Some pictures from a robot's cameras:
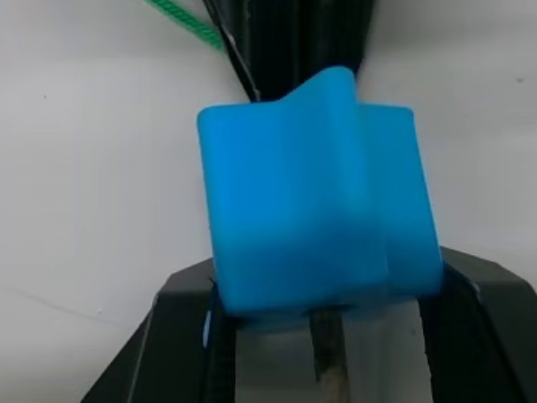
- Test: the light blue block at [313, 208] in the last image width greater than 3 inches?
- no
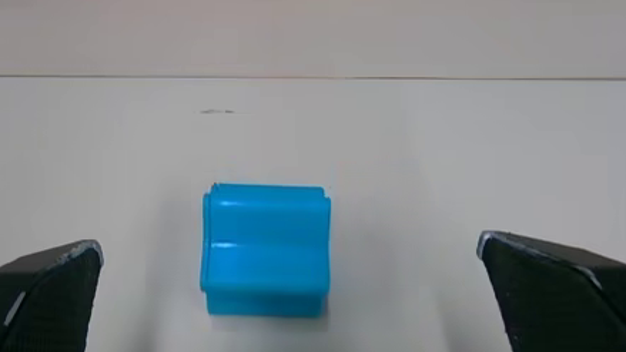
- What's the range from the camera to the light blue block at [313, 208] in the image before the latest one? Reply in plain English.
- The light blue block at [313, 208] in the image before the latest one sits about 3.0 inches away.
